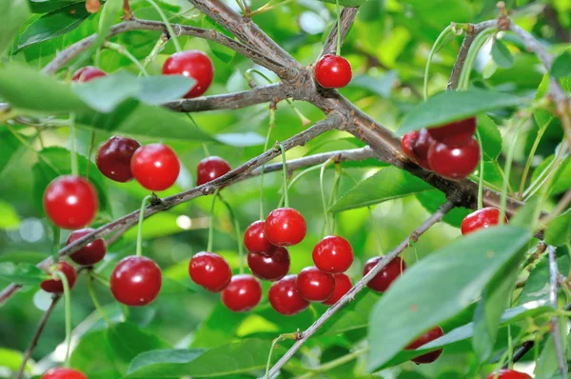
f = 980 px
Tell me the distance from the viewpoint to the green leaf at (440, 289).
A: 298 mm B: 67 mm C: 141 mm D: 628 mm
Answer: A: 298 mm
Measure the straight-line distance from the green leaf at (440, 289) to the cherry at (70, 202).
A: 134 mm B: 74 mm
Answer: A: 134 mm
If I'm looking through this camera, how far away is the cherry at (70, 202)?
A: 717 mm B: 344 mm
Answer: B: 344 mm
